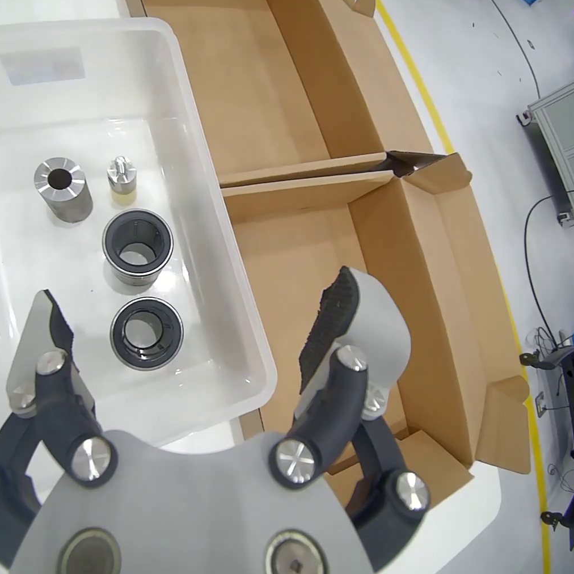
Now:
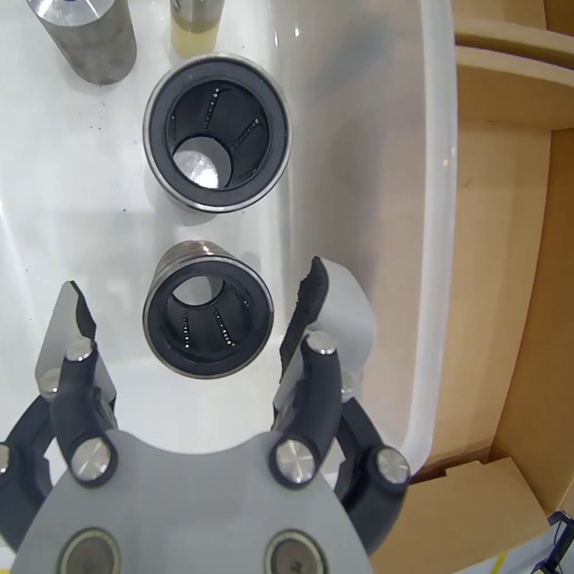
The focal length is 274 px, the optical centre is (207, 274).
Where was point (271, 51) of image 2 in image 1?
[168, 195]
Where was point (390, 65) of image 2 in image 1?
[204, 203]
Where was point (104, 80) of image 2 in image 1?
[75, 220]
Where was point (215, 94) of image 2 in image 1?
[135, 224]
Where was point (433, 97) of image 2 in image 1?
[217, 214]
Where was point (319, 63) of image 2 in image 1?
[187, 201]
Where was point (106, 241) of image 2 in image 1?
[80, 312]
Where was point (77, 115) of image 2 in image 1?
[60, 239]
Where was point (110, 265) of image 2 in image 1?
[83, 327]
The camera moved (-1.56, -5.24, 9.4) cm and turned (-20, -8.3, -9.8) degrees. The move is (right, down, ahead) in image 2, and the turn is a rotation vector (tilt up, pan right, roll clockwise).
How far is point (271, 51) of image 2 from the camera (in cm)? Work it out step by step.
Same point in image 1: (168, 195)
Lens distortion: too large to triangulate
Depth by eye ≈ 14.7 cm
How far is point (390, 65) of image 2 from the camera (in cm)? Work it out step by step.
Same point in image 1: (204, 203)
Lens distortion: too large to triangulate
Depth by eye ≈ 7.7 cm
